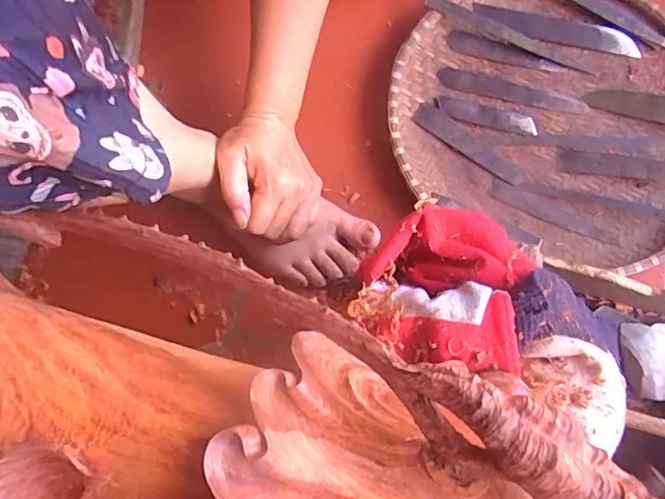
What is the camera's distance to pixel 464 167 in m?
0.489

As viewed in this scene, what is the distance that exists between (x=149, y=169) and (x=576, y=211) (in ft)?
1.268

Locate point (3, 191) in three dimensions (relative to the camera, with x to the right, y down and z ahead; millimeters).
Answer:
(-134, -25, 235)

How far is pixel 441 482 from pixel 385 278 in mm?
174

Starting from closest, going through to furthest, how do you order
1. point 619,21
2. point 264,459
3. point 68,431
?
point 264,459
point 68,431
point 619,21

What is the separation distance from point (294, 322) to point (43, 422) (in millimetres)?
281

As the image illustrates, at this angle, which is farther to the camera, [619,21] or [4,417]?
[619,21]

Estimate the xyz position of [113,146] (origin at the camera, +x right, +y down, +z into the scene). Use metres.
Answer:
(-0.096, -0.047, 0.245)

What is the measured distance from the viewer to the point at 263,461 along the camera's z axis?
0.170 m

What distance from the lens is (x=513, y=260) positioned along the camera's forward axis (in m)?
0.320

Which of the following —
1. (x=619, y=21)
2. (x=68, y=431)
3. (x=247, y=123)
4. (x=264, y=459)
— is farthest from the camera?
(x=619, y=21)

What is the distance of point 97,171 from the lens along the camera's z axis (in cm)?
23.7

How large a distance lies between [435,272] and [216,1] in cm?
43.5

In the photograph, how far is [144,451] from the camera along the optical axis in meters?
0.210

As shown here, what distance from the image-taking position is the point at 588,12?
49.2 centimetres

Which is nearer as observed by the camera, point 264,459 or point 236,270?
point 264,459

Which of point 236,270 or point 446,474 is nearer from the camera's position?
point 446,474

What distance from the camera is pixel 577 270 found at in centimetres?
34.3

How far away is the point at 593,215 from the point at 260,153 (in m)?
0.319

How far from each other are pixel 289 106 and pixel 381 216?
0.445 ft

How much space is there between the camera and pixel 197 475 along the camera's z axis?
19.9 cm

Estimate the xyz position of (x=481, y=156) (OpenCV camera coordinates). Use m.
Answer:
(0.153, -0.096, 0.489)

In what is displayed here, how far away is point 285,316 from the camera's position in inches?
19.56
